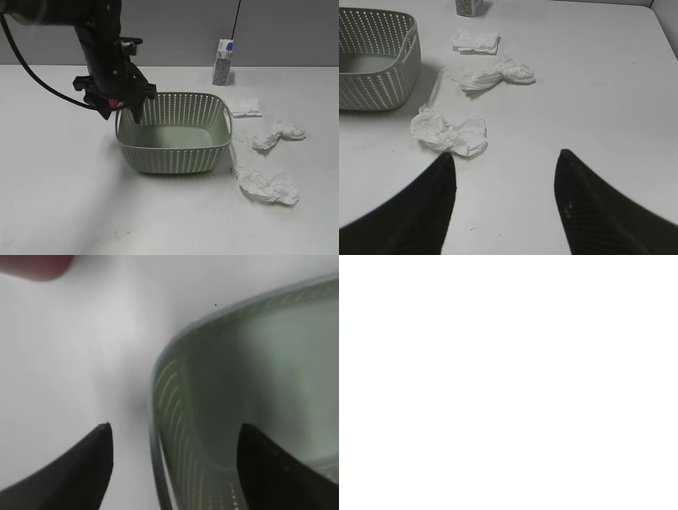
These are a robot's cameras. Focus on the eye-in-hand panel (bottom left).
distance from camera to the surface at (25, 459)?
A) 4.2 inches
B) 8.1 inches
B)

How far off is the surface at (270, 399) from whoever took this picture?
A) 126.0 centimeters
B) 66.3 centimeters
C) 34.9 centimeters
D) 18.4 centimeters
D)

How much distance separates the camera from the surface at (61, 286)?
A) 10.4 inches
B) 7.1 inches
B)

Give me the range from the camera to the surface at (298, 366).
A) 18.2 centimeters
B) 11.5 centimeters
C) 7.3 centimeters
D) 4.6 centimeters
A)

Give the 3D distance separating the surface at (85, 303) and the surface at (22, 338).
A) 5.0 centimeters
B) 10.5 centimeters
A)

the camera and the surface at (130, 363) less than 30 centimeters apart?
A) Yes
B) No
A)

